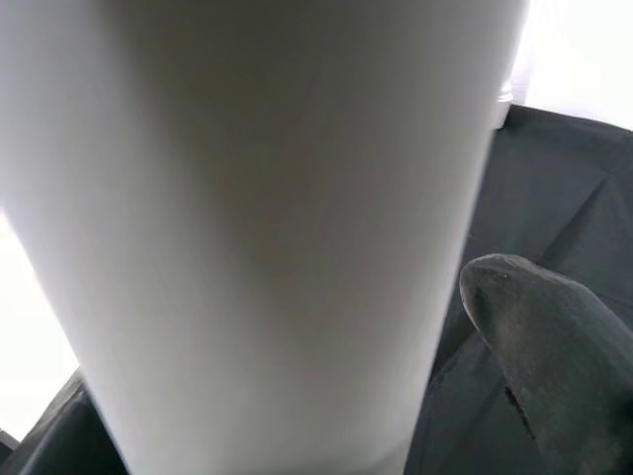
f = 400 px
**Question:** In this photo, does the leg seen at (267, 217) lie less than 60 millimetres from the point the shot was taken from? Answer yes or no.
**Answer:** yes

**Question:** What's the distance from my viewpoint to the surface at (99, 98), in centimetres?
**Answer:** 3.7

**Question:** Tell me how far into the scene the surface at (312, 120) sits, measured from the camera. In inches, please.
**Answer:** 1.4

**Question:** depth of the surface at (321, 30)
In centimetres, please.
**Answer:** 3.4

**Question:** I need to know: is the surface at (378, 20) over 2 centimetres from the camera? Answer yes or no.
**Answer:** yes

